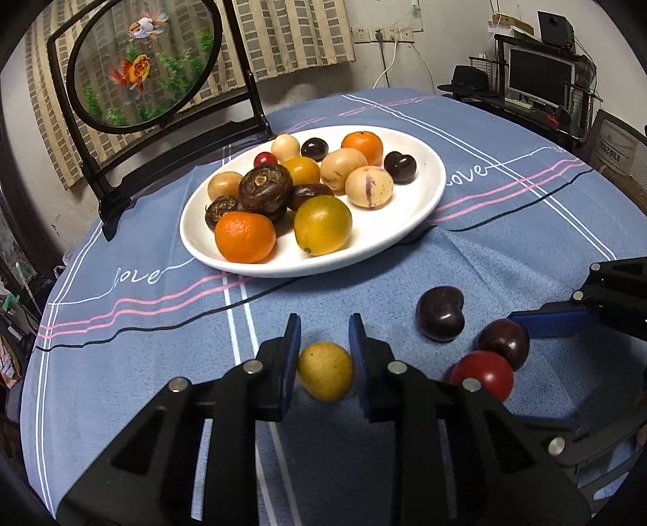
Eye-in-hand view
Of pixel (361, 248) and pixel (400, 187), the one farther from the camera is pixel (400, 187).
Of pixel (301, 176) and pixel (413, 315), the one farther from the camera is pixel (301, 176).
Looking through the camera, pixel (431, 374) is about 0.112 metres away.
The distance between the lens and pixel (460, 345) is 0.118 metres.
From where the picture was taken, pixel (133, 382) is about 0.126 metres away.
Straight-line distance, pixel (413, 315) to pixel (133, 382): 0.204 metres.
